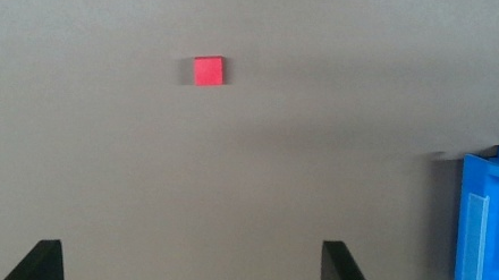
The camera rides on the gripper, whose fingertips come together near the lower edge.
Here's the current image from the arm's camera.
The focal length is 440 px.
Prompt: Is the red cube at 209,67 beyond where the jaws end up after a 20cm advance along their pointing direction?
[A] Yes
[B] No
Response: A

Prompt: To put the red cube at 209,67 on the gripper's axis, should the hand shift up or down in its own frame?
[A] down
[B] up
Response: B

